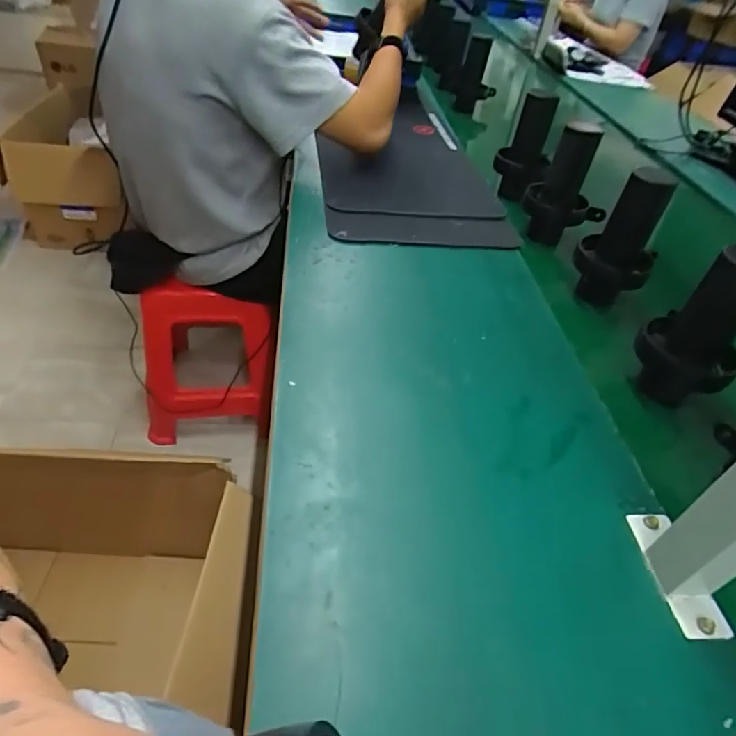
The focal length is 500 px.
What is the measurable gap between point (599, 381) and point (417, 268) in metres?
0.29

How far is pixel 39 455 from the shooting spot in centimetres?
89.2

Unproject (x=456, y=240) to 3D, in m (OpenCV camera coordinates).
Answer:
(0.133, -0.192, 0.758)

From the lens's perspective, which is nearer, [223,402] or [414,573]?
[414,573]

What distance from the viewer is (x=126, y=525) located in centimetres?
86.8

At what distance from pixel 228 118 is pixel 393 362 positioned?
51.4cm

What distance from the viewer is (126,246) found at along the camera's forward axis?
1067 millimetres

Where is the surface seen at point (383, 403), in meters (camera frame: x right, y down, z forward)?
(0.016, 0.036, 0.509)

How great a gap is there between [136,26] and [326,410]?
64.9cm

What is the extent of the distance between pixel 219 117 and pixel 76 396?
96.7 cm

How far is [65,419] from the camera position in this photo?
51.85 inches

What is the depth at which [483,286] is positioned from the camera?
668 mm

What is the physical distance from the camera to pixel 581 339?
2.329ft

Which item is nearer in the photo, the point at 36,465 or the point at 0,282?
the point at 36,465

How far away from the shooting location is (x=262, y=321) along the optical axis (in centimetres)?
113.9

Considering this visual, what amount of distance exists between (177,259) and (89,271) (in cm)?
90.8

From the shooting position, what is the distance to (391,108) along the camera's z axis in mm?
833

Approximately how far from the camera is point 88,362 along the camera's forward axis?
4.910 ft

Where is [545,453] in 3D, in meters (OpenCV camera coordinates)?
(0.169, 0.081, 0.479)

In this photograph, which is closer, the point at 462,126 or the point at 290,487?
the point at 290,487

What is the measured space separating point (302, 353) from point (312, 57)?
495 millimetres

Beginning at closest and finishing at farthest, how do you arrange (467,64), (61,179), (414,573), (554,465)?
(414,573) < (554,465) < (467,64) < (61,179)

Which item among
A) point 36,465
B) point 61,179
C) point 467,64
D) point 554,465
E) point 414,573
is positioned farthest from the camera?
point 61,179
